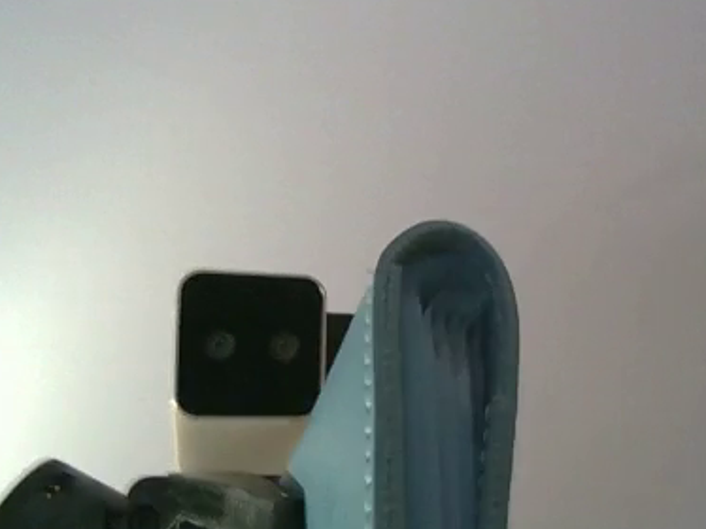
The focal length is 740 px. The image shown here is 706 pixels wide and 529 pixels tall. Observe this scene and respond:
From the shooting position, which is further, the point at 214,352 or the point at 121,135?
the point at 121,135

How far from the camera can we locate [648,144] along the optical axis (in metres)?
0.607

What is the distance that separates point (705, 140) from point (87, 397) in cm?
57.4

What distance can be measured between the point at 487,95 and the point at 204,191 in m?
0.252

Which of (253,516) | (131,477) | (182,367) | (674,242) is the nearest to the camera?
(253,516)

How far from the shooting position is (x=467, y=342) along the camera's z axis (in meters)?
0.084

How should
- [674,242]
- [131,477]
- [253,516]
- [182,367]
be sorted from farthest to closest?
[131,477] → [674,242] → [182,367] → [253,516]

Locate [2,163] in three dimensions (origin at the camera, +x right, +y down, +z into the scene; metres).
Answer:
(-0.302, -0.085, 0.673)

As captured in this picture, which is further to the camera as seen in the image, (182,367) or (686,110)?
(686,110)

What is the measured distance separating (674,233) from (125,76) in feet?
1.580

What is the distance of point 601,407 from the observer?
1.985 feet

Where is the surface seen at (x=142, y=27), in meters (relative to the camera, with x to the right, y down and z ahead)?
(-0.176, -0.197, 0.657)

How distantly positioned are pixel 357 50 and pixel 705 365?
0.393 metres

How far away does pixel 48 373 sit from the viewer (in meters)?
0.670

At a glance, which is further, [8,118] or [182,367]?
[8,118]

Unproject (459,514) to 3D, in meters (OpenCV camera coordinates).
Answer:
(0.011, 0.026, 0.074)

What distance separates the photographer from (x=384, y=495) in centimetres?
7.3

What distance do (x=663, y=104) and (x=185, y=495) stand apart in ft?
1.826

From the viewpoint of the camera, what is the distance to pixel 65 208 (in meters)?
0.666

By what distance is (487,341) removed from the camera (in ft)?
0.274

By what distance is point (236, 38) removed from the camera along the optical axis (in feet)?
2.127

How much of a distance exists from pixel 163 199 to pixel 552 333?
35.1 cm

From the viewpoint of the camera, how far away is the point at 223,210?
64.9 cm
